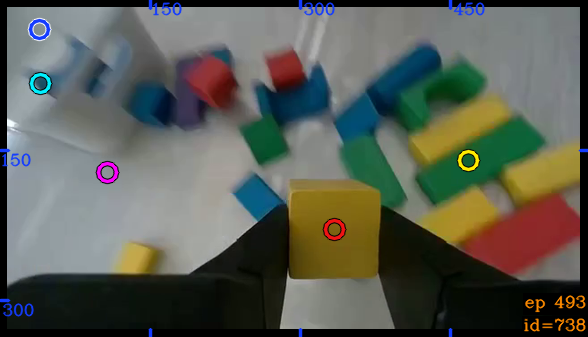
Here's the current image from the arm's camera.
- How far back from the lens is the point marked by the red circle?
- 94 millimetres from the camera.
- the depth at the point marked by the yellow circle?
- Roughly 210 millimetres.
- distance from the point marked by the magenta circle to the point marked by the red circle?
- The distance is about 264 millimetres.
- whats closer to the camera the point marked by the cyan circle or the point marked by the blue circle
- It looks like the point marked by the cyan circle is nearer.
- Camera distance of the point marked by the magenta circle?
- Approximately 274 millimetres.
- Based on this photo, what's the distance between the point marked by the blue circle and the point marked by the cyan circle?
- It's about 111 millimetres.
